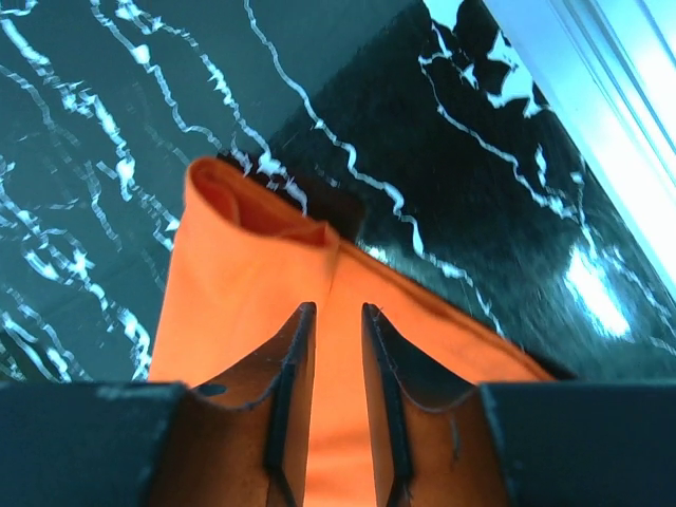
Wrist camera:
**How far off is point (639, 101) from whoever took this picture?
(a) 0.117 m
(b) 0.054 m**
a

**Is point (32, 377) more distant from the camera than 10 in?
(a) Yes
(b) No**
a

